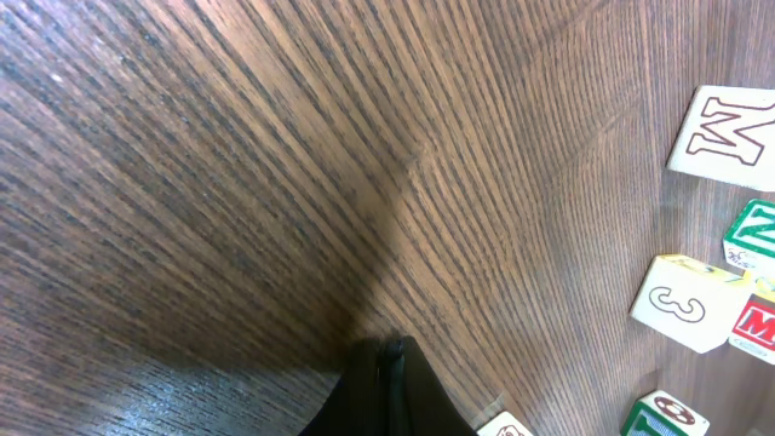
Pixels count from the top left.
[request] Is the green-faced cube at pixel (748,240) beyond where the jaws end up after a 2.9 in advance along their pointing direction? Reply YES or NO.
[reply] YES.
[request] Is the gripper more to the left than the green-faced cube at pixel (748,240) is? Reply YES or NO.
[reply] YES.
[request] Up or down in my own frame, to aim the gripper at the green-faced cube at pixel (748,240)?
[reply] Down.
